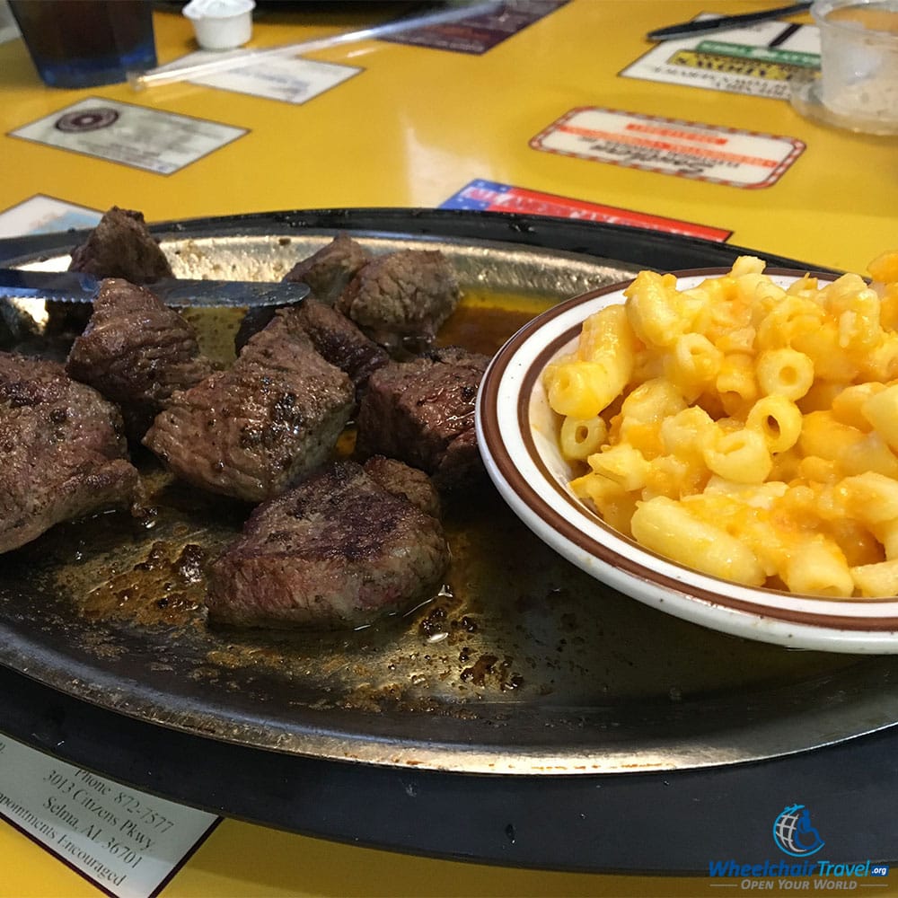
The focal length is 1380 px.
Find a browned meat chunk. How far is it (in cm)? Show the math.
Pixel: (329, 555)
Endpoints: (208, 589), (442, 528)
Span in the image = sqrt((442 - 208)**2 + (589 - 528)**2) = 242 px
Real span ~ 4.5 cm
Distance = focal length * real span / span in the image = 1380 * 4.5 / 242 = 25.7 cm
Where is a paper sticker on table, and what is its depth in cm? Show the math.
Pixel: (569, 208)
Endpoints: (453, 195), (731, 233)
Span in the image = sqrt((731 - 453)**2 + (233 - 195)**2) = 281 px
Real span ~ 9.1 cm
Distance = focal length * real span / span in the image = 1380 * 9.1 / 281 = 44.7 cm
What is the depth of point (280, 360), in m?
0.293
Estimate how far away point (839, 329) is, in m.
0.250
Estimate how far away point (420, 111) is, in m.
0.547
